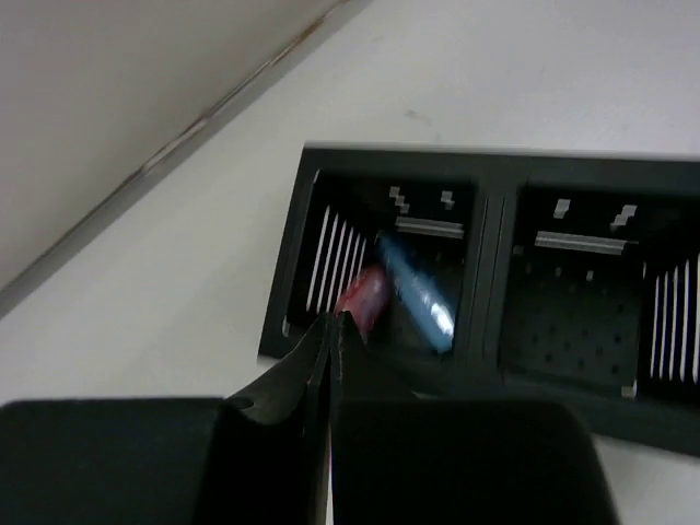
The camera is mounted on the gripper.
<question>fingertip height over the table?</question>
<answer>Approx. 16.8 cm.</answer>
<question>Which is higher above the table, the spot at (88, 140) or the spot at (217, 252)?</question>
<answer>The spot at (88, 140).</answer>
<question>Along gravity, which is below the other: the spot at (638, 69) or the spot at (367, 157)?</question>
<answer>The spot at (638, 69).</answer>
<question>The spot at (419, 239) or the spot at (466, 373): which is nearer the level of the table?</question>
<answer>The spot at (419, 239).</answer>
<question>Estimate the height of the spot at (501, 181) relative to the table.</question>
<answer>Approx. 13.1 cm.</answer>
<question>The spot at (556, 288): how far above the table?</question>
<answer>Approx. 2.0 cm.</answer>
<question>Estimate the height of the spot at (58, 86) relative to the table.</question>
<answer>Approx. 11.0 cm.</answer>
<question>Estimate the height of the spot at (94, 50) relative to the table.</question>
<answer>Approx. 11.1 cm.</answer>
